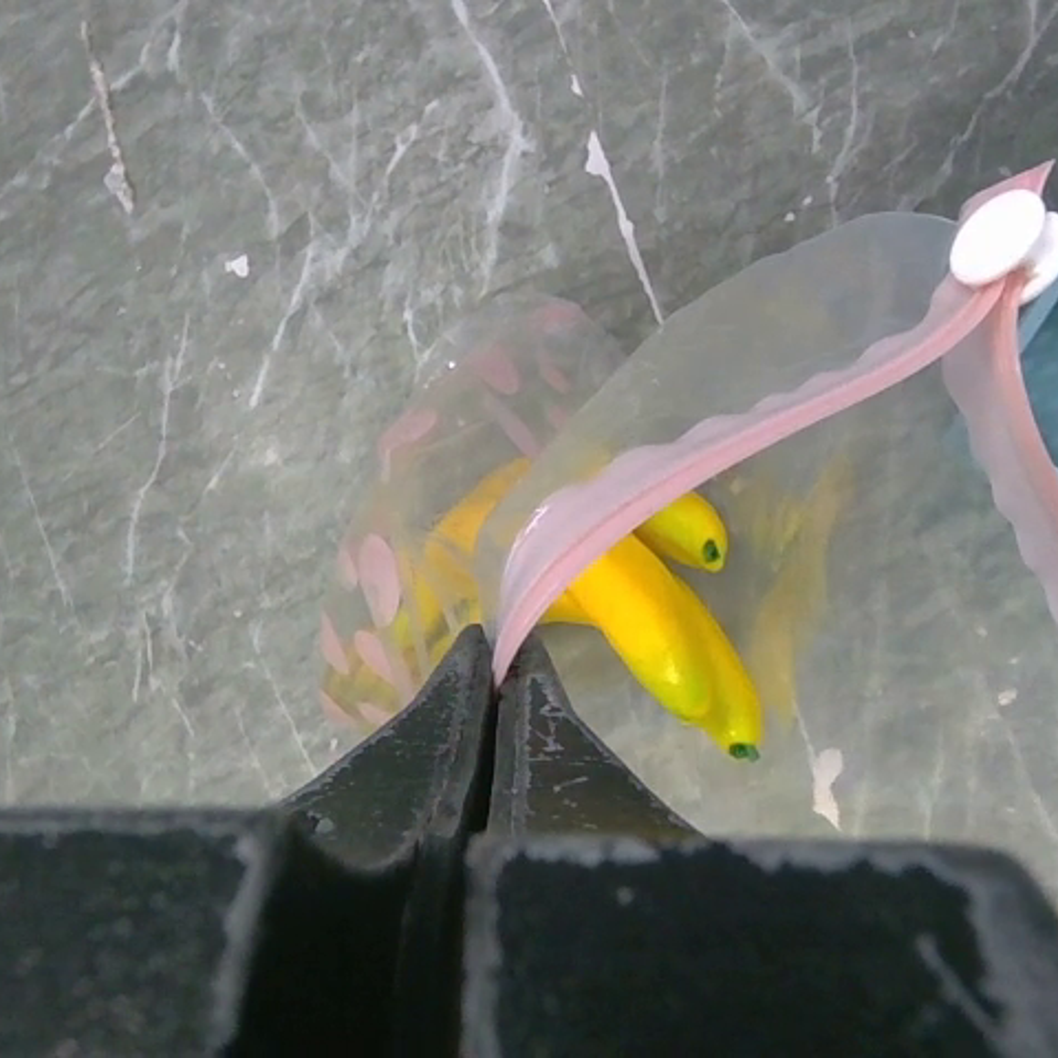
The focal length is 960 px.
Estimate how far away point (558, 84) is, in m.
0.441
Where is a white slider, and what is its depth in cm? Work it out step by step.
Pixel: (1012, 236)
Opposite edges: (1002, 278), (1030, 192)
Apparent size = √((1030 - 1002)² + (278 - 192)²) = 90 px
Physical size ≈ 1.2 cm
Distance from the camera = focal length × physical size / apparent size = 960 × 1.2 / 90 = 12.8 cm
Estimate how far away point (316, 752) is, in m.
0.437
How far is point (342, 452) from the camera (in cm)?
44.4
